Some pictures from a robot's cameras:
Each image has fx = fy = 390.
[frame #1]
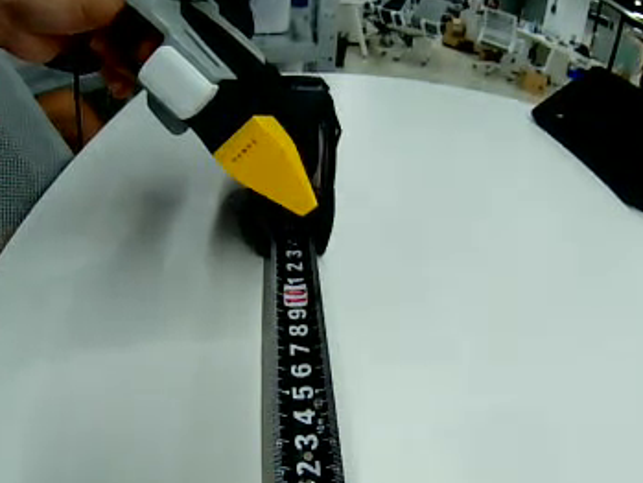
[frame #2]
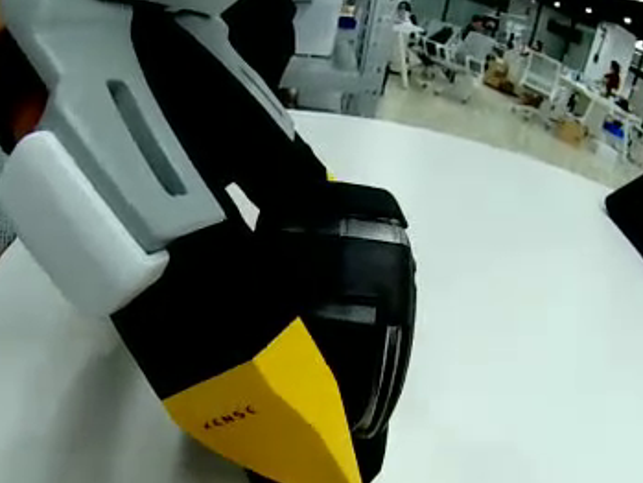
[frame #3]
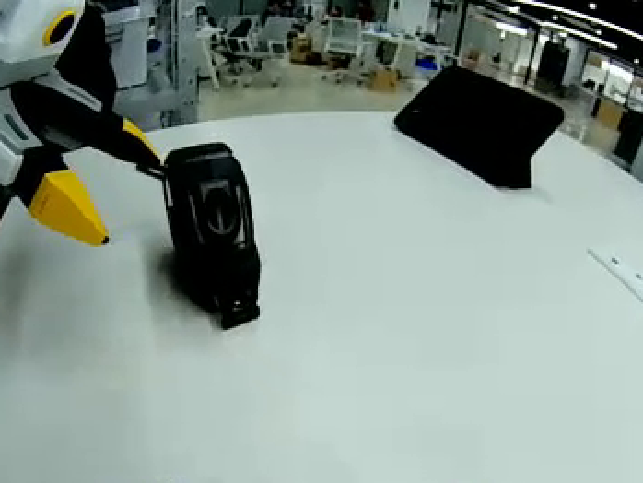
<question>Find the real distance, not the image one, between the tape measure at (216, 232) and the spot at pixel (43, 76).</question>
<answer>Approximately 18.1 centimetres.</answer>
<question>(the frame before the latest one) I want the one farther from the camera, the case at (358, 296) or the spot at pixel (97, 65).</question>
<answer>The case at (358, 296).</answer>
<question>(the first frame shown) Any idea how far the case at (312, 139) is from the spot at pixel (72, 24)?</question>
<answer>Somewhere around 13.8 centimetres.</answer>
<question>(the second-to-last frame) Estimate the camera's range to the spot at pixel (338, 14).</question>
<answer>I'd say 91.6 centimetres.</answer>
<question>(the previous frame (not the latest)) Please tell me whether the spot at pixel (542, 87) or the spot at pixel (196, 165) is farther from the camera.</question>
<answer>The spot at pixel (542, 87), I'd say.</answer>
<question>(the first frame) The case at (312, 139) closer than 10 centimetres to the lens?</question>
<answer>No.</answer>
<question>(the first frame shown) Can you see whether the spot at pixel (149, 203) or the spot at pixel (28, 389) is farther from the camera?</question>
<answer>The spot at pixel (149, 203) is further away.</answer>
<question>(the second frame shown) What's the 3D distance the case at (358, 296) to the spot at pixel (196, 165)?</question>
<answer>I get 4.6 centimetres.</answer>
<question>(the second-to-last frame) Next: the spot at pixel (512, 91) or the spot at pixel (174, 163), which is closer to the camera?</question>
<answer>Should be the spot at pixel (174, 163).</answer>
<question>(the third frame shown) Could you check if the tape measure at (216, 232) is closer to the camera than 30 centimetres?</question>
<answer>Yes.</answer>
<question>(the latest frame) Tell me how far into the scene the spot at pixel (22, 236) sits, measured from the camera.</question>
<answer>The depth is 29.1 centimetres.</answer>
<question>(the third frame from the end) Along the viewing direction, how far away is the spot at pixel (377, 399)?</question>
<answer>15.1 centimetres, roughly.</answer>
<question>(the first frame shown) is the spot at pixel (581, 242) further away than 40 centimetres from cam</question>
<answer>No.</answer>
